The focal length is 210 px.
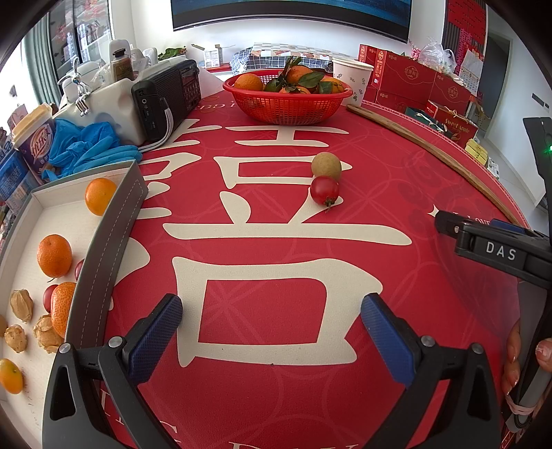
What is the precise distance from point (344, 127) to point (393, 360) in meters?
0.265

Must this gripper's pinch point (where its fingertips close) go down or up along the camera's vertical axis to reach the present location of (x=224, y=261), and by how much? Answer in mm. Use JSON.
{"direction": "up", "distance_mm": 19}

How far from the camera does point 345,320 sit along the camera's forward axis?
0.107 meters

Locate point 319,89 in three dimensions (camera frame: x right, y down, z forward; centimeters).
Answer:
(5.7, -17.2, 20.1)

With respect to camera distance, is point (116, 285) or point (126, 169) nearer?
point (116, 285)

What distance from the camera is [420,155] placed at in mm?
216

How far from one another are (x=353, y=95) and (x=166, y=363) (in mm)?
403

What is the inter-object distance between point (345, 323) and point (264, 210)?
0.095 metres

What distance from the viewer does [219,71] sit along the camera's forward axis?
114.5cm

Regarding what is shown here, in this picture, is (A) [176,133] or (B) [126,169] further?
(A) [176,133]

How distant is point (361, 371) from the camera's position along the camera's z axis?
89mm

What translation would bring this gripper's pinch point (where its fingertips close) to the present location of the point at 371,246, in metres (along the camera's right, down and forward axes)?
(0.070, -0.027, 0.004)

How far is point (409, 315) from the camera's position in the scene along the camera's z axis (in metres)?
0.105

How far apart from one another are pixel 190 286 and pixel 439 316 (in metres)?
0.165

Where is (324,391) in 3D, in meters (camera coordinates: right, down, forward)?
(0.027, 0.079, 0.084)

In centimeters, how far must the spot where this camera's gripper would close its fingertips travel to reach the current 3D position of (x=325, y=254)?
4.2

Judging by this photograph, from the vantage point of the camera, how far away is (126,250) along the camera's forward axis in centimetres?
13.3

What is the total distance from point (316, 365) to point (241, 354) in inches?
1.54

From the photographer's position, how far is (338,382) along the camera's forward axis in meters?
0.086

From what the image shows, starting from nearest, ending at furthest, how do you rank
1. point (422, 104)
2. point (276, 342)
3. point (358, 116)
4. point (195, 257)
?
point (276, 342) → point (195, 257) → point (358, 116) → point (422, 104)

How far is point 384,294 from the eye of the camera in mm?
114

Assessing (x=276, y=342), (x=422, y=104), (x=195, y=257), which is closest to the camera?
(x=276, y=342)

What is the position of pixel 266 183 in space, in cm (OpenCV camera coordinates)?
(-0.4, -4.3, 17.1)

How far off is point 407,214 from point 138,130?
308 mm

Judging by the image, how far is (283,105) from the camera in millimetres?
195

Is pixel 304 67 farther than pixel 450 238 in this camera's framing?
Yes

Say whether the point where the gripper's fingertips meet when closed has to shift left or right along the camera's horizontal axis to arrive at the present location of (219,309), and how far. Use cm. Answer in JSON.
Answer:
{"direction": "left", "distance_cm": 2.9}
